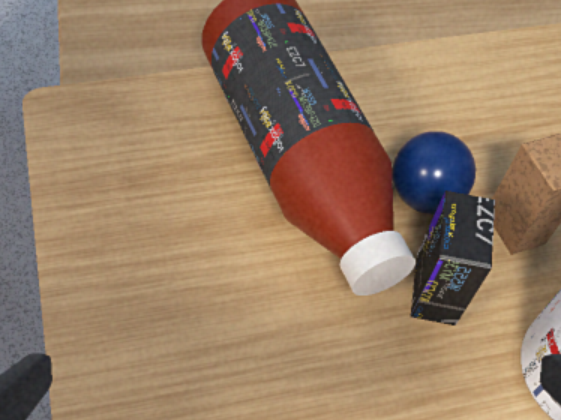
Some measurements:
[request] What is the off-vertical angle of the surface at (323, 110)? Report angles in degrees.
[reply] 89°
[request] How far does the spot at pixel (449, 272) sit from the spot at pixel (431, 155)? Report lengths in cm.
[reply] 6.6 centimeters
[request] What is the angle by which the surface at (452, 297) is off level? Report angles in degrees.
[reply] 90°
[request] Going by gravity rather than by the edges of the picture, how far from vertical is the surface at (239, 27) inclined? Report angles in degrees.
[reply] 57°
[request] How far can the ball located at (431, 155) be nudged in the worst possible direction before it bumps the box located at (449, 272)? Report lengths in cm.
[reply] 1.6 centimeters
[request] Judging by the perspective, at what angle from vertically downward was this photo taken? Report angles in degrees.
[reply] 35°
